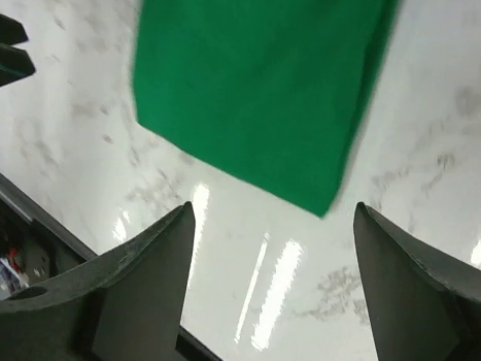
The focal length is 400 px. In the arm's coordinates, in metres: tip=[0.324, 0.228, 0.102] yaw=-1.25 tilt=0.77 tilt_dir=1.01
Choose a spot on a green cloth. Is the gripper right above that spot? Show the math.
Green cloth: at (267, 13)
Going straight down, the gripper lands at: (361, 156)
Error right in the picture ≈ -0.055 m
Error up in the picture ≈ 0.075 m
Picture right, in the arm's axes = (cos(yaw), sin(yaw)) = (cos(-1.25), sin(-1.25)) = (0.315, -0.949)
Picture up, in the arm's axes = (-sin(yaw), cos(yaw)) = (0.949, 0.315)
Move = error right · picture right + error up · picture up = -0.055 · (0.315, -0.949) + 0.075 · (0.949, 0.315) = (0.054, 0.076) m
New position = tip + move = (0.324, 0.228) + (0.054, 0.076) = (0.378, 0.304) m
Length of the move = √(0.054² + 0.076²) = 0.093 m
Lined up (within 0.02 m)? 0.093 ≥ 0.02, so no
